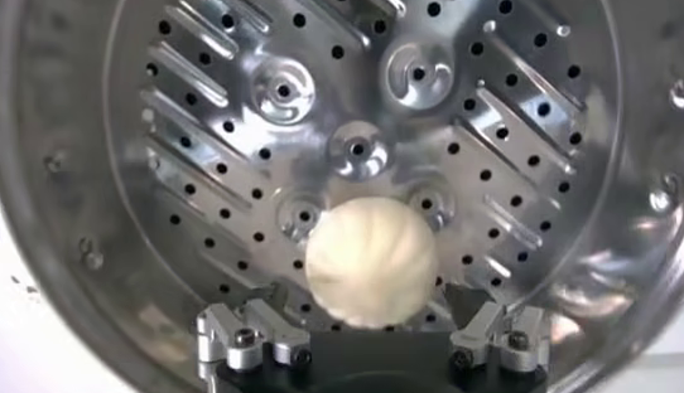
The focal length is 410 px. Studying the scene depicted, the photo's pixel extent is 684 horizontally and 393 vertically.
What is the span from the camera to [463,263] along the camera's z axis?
0.846 ft

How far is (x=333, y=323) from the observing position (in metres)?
0.284

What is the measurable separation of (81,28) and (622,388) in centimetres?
54.3

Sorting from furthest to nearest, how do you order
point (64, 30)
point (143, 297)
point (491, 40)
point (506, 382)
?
point (143, 297) → point (491, 40) → point (64, 30) → point (506, 382)

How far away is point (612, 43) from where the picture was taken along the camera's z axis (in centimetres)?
20.2

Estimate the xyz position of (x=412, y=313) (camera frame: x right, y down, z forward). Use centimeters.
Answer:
(4.3, 7.1, 25.1)

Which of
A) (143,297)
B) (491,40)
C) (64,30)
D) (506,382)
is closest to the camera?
(506,382)

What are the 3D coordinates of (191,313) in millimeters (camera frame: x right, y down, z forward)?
(-93, 72, 256)

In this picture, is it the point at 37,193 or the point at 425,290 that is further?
the point at 425,290

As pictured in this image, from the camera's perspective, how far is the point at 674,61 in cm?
17.3

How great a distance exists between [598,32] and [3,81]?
0.866 ft

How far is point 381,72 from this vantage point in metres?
0.220

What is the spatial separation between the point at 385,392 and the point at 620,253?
0.150 m

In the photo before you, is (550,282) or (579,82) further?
(550,282)

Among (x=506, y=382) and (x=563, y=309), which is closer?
(x=506, y=382)

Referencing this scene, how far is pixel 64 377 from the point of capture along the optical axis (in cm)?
49.5

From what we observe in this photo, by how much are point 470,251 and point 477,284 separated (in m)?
0.027

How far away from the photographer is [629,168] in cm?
21.0

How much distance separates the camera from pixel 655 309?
0.181 metres

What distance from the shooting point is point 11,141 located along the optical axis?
0.167 meters

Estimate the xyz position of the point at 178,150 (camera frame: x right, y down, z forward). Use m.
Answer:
(-0.094, -0.027, 0.239)
